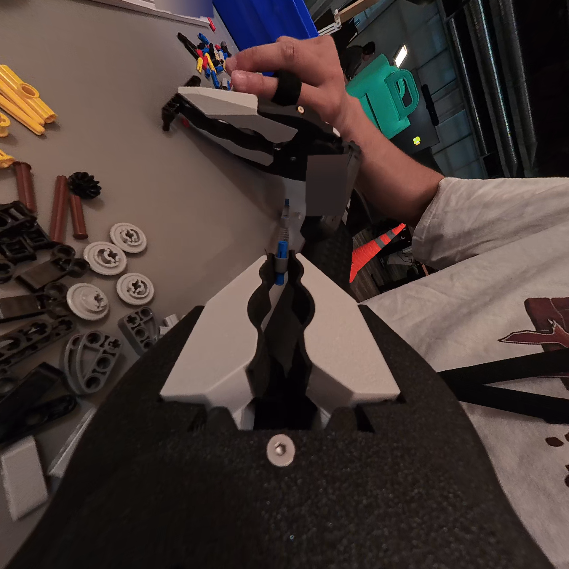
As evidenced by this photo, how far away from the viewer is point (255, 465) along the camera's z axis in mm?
47

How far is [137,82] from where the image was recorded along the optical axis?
0.623ft

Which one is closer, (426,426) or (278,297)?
(426,426)

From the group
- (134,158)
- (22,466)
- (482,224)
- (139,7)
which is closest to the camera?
(22,466)

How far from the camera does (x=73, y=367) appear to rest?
95 millimetres

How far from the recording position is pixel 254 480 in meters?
0.04

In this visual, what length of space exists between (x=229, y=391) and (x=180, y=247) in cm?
13.2

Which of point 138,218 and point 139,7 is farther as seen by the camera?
point 139,7

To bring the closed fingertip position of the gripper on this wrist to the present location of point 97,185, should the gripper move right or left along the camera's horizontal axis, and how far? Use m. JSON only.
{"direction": "left", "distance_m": 0.108}

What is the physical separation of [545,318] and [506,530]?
0.24m

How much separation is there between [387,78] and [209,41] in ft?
3.60

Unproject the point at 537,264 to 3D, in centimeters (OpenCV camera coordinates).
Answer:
(26.2, -2.1, 24.7)

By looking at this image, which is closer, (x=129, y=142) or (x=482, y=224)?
(x=129, y=142)

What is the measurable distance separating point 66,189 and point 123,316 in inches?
2.77

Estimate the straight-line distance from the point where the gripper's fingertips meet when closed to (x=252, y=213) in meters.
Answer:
0.13

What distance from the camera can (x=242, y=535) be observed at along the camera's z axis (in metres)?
0.04

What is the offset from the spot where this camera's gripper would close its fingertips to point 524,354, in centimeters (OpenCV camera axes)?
(19.2, 7.1, 3.8)

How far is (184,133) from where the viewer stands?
0.702ft

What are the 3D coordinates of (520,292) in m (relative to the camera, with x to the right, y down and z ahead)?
(0.226, 0.008, 0.229)

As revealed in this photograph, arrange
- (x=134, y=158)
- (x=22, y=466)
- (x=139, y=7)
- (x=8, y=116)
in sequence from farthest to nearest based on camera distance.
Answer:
1. (x=139, y=7)
2. (x=134, y=158)
3. (x=8, y=116)
4. (x=22, y=466)

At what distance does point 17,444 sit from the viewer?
0.08 meters

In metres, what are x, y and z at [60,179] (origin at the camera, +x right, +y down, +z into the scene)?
(-0.113, -0.053, 0.121)

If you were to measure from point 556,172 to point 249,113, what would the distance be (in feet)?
19.14

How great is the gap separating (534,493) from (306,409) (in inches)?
6.07

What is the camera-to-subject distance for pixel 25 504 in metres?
0.08

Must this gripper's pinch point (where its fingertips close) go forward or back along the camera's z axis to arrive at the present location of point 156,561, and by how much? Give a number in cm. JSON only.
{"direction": "back", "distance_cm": 11.6}

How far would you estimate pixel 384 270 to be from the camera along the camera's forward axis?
4.44 m
